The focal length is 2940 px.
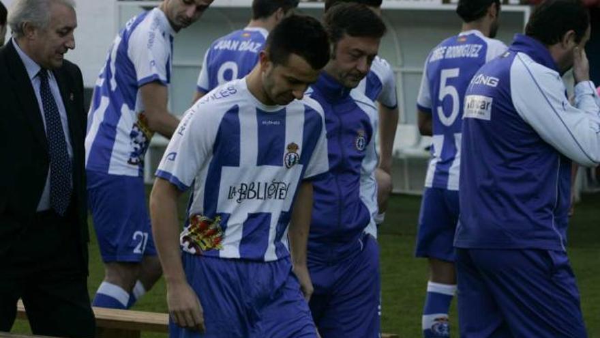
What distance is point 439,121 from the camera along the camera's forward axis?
16719mm

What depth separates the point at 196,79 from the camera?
34.2m

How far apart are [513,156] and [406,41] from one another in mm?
21195

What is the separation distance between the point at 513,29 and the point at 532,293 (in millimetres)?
19394

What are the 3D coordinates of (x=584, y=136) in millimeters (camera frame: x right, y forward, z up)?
(1088, 11227, 123)

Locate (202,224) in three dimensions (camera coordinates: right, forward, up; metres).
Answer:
(-0.33, 9.90, -0.19)

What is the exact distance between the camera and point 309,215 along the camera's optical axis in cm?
1053

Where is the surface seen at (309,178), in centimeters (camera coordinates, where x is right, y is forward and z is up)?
(4, 1045, -3)

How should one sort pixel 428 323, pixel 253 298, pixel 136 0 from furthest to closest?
1. pixel 136 0
2. pixel 428 323
3. pixel 253 298

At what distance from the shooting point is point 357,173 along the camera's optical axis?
1205 cm

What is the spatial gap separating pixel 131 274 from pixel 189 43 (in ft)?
62.7

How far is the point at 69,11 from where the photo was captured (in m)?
10.9

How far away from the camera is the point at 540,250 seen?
11492 millimetres

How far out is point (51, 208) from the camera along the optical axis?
36.2ft

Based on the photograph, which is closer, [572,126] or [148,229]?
[572,126]

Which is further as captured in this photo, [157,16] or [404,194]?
[404,194]

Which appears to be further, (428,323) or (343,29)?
(428,323)

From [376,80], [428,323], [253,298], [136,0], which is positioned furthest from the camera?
[136,0]

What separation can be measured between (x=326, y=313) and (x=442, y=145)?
4779 mm

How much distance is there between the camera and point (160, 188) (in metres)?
9.61

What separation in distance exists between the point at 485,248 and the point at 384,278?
31.9 ft

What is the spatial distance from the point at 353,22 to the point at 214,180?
5.65ft

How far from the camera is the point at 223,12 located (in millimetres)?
33594
